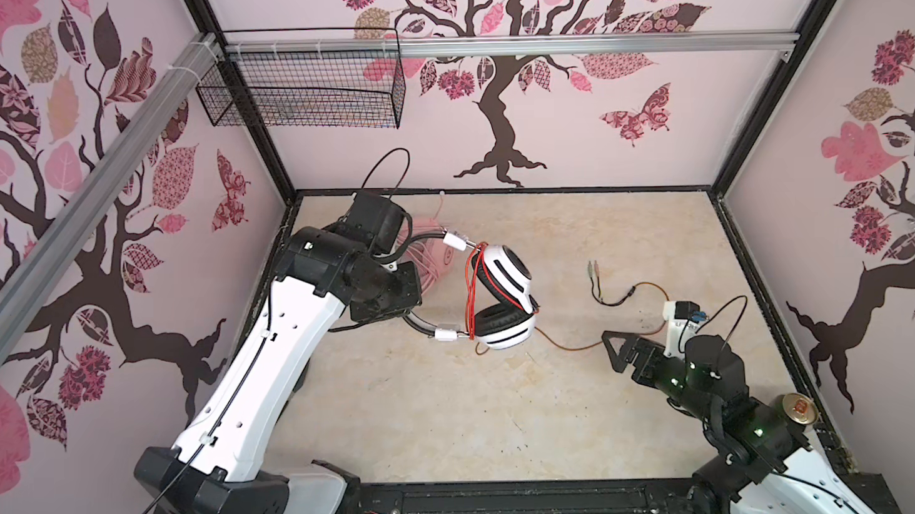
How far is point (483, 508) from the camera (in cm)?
76.5
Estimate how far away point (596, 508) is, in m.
0.772
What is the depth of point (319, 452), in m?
0.829
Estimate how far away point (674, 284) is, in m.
1.046
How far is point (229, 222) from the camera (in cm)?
99.6
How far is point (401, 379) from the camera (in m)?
0.910
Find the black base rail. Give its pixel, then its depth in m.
(669, 511), 0.749 m
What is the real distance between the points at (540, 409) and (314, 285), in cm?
57.8
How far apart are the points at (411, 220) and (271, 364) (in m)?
0.241
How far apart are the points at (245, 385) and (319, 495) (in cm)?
27.5
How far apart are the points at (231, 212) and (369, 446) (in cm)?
58.7
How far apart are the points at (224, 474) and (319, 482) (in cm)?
24.0
